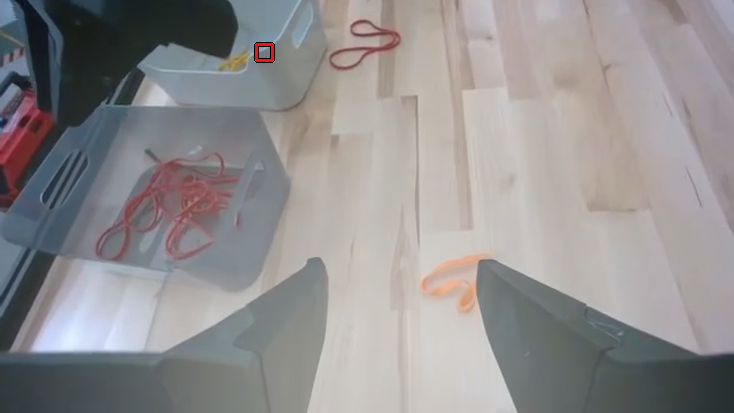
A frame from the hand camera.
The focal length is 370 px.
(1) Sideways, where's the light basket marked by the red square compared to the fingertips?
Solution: Left 10.7cm
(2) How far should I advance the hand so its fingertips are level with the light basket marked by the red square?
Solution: Roughly 26.8cm
